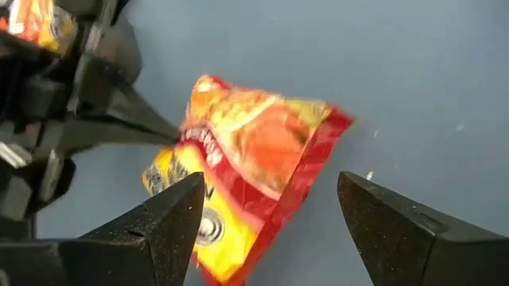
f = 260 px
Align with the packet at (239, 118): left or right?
left
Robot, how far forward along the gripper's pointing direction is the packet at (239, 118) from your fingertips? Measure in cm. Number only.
6.2
